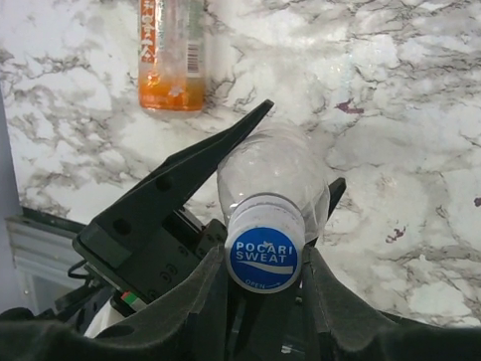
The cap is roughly 27 mm across.
